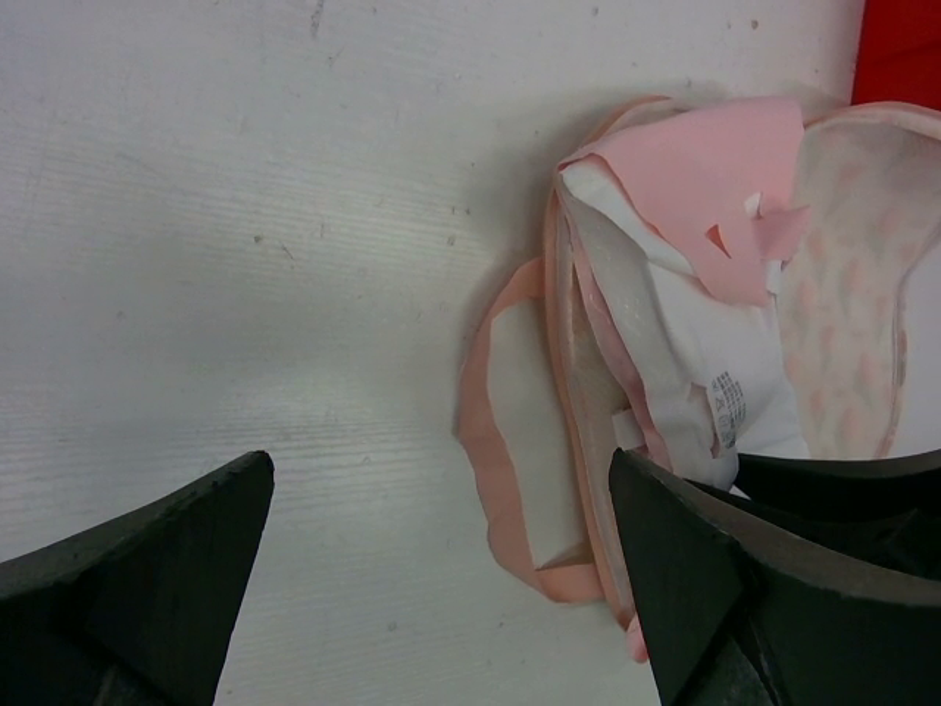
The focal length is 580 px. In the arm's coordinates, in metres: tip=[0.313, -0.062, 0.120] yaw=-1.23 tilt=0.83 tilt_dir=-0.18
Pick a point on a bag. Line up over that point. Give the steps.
Bag: pixel (868, 165)
Where the gripper would land: (332, 381)
Error right in the picture ≈ 0.396 m
Error up in the picture ≈ 0.126 m
Picture right, in the arm's axes = (cos(yaw), sin(yaw)) = (cos(-1.23), sin(-1.23)) = (0.334, -0.942)
Picture up, in the arm's axes = (-sin(yaw), cos(yaw)) = (0.942, 0.334)
Move = error right × picture right + error up × picture up = 0.396 × (0.334, -0.942) + 0.126 × (0.942, 0.334) = (0.251, -0.331) m
Goal = tip + move = (0.313, -0.062) + (0.251, -0.331) = (0.564, -0.393) m
Length of the move = √(0.251² + (-0.331)²) = 0.415 m
Lined up already (within 0.02 m)? 0.415 ≥ 0.02, so no
